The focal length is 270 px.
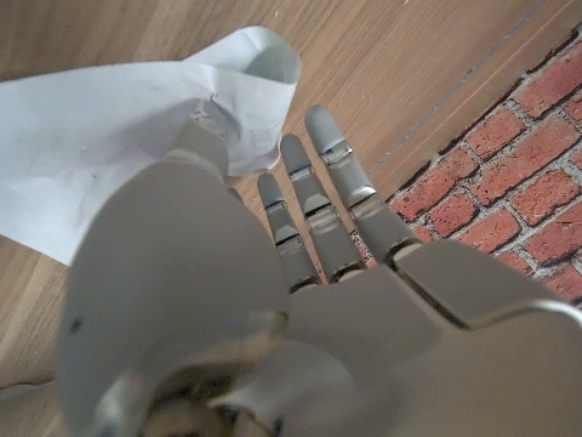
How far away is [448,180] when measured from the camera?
0.60 meters

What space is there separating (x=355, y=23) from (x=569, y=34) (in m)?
0.60

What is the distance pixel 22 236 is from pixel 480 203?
0.68 metres

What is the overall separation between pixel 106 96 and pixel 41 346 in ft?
0.69

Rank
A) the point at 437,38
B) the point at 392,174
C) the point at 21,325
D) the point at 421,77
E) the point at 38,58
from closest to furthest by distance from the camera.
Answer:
the point at 38,58 → the point at 21,325 → the point at 437,38 → the point at 421,77 → the point at 392,174

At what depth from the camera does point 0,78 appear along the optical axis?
8.4 cm

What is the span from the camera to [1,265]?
13.1 cm

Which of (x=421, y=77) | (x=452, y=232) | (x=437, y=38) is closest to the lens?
(x=437, y=38)

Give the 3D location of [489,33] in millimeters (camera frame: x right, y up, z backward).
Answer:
(208, 179, -301)

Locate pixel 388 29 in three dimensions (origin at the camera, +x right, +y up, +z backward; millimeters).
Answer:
(66, 118, -191)

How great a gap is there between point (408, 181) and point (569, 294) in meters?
0.33

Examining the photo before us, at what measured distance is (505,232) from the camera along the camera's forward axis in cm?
55.3

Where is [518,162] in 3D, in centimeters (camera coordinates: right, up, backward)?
(43.4, 9.8, -54.6)

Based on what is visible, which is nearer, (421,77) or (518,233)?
(421,77)

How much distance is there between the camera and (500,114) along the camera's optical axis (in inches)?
22.09

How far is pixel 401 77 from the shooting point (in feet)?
0.83

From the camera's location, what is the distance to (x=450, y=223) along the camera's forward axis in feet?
1.95

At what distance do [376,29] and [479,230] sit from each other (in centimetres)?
52.5

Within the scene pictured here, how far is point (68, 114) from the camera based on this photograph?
103mm

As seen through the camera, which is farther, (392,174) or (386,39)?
(392,174)

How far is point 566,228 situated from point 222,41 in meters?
0.66

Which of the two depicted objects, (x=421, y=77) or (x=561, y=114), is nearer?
(x=421, y=77)

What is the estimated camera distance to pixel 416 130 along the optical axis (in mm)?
392
